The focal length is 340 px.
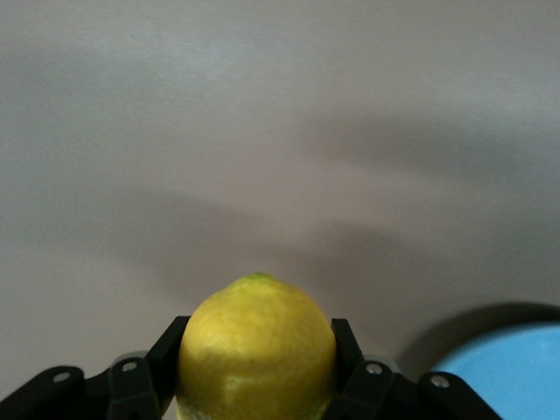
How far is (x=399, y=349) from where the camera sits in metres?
0.253

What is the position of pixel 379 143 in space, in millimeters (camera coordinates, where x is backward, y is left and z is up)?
(-214, -61, 44)

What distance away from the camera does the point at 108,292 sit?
268 mm

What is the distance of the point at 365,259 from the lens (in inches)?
9.31

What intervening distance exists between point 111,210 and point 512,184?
0.273 metres

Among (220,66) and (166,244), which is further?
(166,244)

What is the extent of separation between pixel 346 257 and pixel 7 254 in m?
0.265

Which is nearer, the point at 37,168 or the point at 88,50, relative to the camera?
the point at 88,50

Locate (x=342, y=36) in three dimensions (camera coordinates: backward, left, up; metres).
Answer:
(-0.198, -0.035, 0.104)

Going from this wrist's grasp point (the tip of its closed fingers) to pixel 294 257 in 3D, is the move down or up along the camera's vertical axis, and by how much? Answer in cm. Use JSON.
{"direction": "up", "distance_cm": 3.1}

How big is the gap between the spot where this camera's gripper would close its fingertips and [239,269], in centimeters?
9.0

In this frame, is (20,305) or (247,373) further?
(20,305)

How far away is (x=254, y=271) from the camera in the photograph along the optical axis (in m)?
0.248

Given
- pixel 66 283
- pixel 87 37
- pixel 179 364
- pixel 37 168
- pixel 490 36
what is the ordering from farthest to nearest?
1. pixel 66 283
2. pixel 37 168
3. pixel 87 37
4. pixel 490 36
5. pixel 179 364

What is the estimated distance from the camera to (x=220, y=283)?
0.254 metres

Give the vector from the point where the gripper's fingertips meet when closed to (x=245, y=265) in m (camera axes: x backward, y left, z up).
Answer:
(-0.084, 0.017, 0.024)

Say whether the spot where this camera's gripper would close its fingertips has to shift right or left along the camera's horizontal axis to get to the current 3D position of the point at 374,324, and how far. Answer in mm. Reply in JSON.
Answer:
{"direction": "right", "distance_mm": 78}

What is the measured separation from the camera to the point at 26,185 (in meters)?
0.248

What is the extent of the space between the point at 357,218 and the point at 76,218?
0.206 meters

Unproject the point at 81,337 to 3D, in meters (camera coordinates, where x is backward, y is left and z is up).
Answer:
(-0.283, 0.169, -0.104)

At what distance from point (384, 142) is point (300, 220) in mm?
75

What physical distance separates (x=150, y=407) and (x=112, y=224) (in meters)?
0.195

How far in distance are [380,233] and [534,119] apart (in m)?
0.112

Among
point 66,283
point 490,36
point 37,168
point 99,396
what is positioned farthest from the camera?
point 66,283

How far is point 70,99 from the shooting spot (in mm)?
227

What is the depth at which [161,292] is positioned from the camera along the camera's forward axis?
0.859 feet

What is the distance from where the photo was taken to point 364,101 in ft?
0.679
